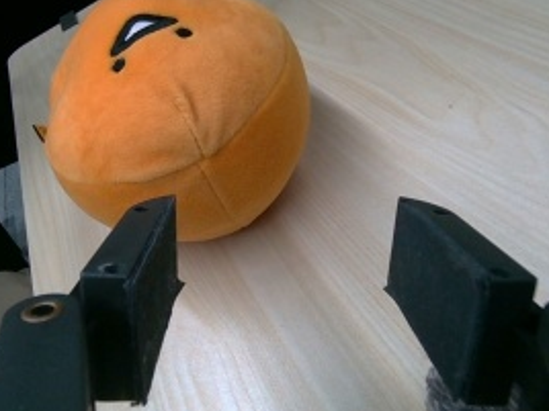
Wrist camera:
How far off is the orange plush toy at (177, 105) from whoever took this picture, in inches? approximately 5.9 inches
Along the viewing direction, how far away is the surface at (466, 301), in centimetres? approximately 7.6 centimetres
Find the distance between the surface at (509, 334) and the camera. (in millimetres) approximately 74 millimetres
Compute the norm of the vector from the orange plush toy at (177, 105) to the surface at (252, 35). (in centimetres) approximately 4.2 centimetres
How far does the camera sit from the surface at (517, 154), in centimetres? approximately 20.2 centimetres
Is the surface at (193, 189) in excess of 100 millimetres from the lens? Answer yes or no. yes
